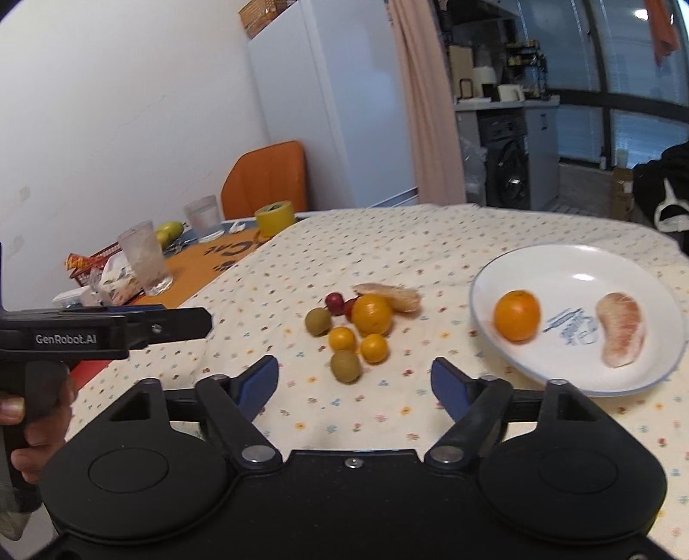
(1) Distance of the spot at (280, 113) from the lens, in cm? Digits only.
Solution: 118.6
(2) Depth of the spot at (295, 92) from the viewer, in cm? Digits only.
Solution: 105.1
(3) The spot at (440, 167) is how far from the spot at (395, 160), in cm? Digits only.
Solution: 21.8
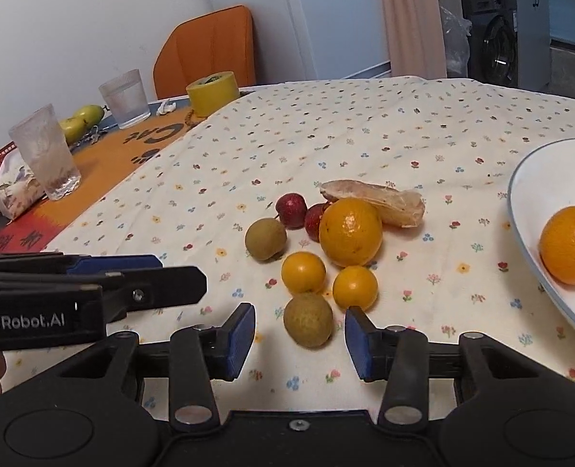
(4) Distance of the spot at (383, 151) from the lens, in cm? Digits only.
Solution: 31.3
(5) Depth of the spot at (166, 242) from the viewer, in cm? Digits only.
Solution: 28.1
(6) The spot at (397, 74) is how far from the spot at (383, 151), in cm? Digits only.
Solution: 96.2
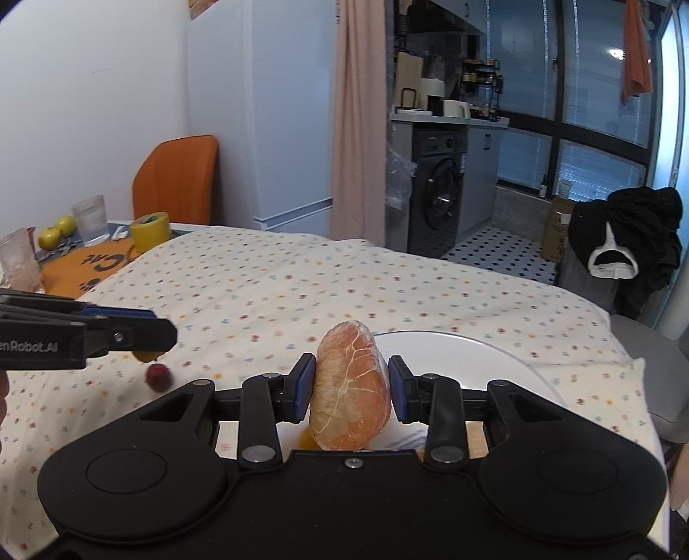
(7) Distance of the spot at (435, 291) from the lens, in cm? Digits only.
Solution: 38.6
(8) Depth of the spot at (299, 178) from the viewer, in cm? Digits only.
Solution: 107.7
(9) The spot at (606, 123) is how far from the spot at (368, 513), in cm? Digits only.
Solution: 273.9
